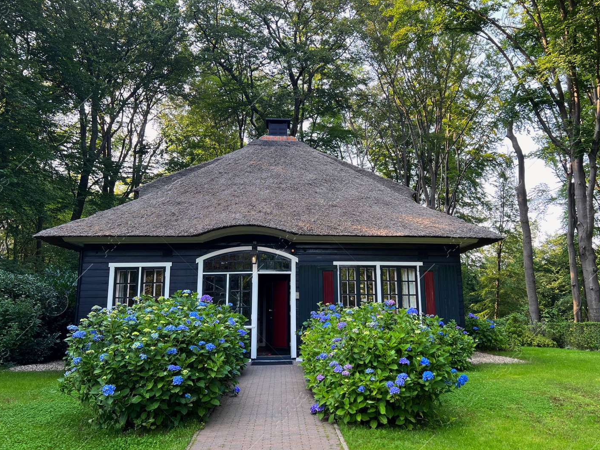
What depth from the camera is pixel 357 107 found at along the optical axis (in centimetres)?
2226

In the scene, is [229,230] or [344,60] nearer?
[229,230]

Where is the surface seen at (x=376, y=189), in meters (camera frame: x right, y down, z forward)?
(2.46, -1.14, 13.27)

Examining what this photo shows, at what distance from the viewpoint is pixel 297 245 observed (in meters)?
10.2

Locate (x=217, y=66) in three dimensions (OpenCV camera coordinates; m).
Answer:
(-4.30, -8.30, 21.83)

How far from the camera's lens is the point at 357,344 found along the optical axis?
17.0ft

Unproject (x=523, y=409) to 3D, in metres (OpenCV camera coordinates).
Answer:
(3.11, 2.56, 5.78)

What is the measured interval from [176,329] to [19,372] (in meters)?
6.46

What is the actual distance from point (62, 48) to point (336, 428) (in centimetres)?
1785

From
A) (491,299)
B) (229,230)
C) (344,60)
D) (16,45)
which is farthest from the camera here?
(491,299)

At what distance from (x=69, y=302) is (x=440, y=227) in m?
10.0

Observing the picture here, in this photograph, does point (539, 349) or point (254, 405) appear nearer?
point (254, 405)

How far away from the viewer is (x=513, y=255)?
85.9ft

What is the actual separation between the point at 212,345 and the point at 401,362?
221 cm

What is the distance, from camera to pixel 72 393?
6911 mm

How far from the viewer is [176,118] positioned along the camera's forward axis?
24.3 meters

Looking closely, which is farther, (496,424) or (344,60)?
(344,60)

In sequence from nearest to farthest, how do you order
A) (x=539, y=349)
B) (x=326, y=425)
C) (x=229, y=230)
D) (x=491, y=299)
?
1. (x=326, y=425)
2. (x=229, y=230)
3. (x=539, y=349)
4. (x=491, y=299)

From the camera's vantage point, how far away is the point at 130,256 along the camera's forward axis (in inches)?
407

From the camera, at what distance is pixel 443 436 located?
460 cm

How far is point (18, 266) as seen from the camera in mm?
15352

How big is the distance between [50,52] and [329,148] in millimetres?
13366

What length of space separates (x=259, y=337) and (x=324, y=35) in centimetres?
1621
